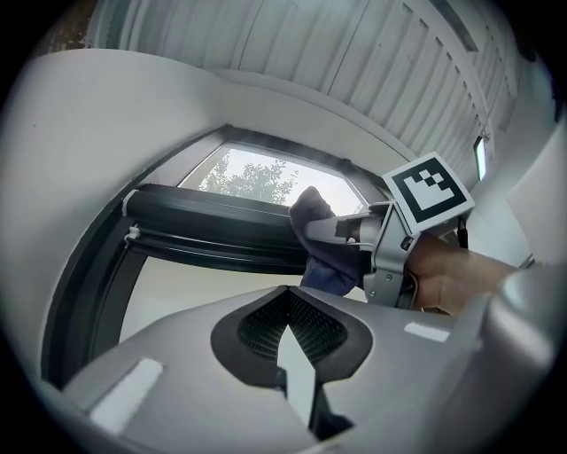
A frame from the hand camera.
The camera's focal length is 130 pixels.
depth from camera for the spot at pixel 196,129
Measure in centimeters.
42.4 centimetres
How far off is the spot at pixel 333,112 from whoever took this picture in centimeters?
74.1 centimetres
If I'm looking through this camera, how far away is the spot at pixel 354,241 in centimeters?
13.7 centimetres
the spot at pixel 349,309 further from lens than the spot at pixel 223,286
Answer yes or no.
no
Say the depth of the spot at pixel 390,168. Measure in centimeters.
102.6 centimetres
